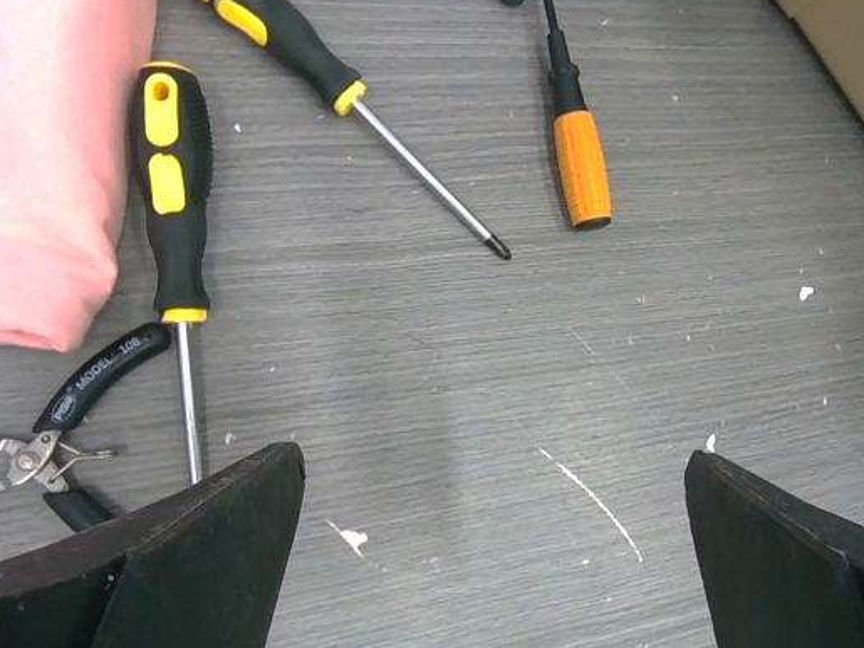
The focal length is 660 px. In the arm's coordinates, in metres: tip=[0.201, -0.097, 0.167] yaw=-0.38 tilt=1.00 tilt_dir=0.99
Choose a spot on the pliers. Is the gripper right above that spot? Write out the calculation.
Pliers: at (34, 459)
Going straight down, the gripper lands at: (392, 451)
Gap right in the picture ≈ -0.138 m
Gap up in the picture ≈ -0.005 m
Picture right, in the arm's axes = (cos(yaw), sin(yaw)) = (cos(-0.38), sin(-0.38)) = (0.929, -0.371)
Picture up, in the arm's axes = (-sin(yaw), cos(yaw)) = (0.371, 0.929)
Move = gap right × picture right + gap up × picture up = -0.138 × (0.929, -0.371) + (-0.005) × (0.371, 0.929) = (-0.130, 0.047) m
Goal = tip + move = (0.201, -0.097) + (-0.130, 0.047) = (0.071, -0.050) m
Distance to move = √((-0.130)² + 0.047²) = 0.138 m
Lined up (within 0.02 m)? 0.138 ≥ 0.02, so no
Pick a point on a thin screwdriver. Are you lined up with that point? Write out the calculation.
Thin screwdriver: at (254, 5)
Going straight down, the gripper lands at: (392, 451)
Gap right in the picture ≈ -0.066 m
Gap up in the picture ≈ 0.181 m
Picture right, in the arm's axes = (cos(yaw), sin(yaw)) = (cos(-0.38), sin(-0.38)) = (0.929, -0.371)
Picture up, in the arm's axes = (-sin(yaw), cos(yaw)) = (0.371, 0.929)
Move = gap right × picture right + gap up × picture up = -0.066 × (0.929, -0.371) + 0.181 × (0.371, 0.929) = (0.006, 0.193) m
Goal = tip + move = (0.201, -0.097) + (0.006, 0.193) = (0.207, 0.096) m
Distance to move = √(0.006² + 0.193²) = 0.193 m
Lined up (within 0.02 m)? 0.193 ≥ 0.02, so no
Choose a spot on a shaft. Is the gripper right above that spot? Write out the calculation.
Shaft: at (183, 328)
Going straight down, the gripper lands at: (392, 451)
Gap right in the picture ≈ -0.087 m
Gap up in the picture ≈ 0.049 m
Picture right, in the arm's axes = (cos(yaw), sin(yaw)) = (cos(-0.38), sin(-0.38)) = (0.929, -0.371)
Picture up, in the arm's axes = (-sin(yaw), cos(yaw)) = (0.371, 0.929)
Move = gap right × picture right + gap up × picture up = -0.087 × (0.929, -0.371) + 0.049 × (0.371, 0.929) = (-0.063, 0.078) m
Goal = tip + move = (0.201, -0.097) + (-0.063, 0.078) = (0.138, -0.019) m
Distance to move = √((-0.063)² + 0.078²) = 0.100 m
Lined up (within 0.02 m)? 0.100 ≥ 0.02, so no
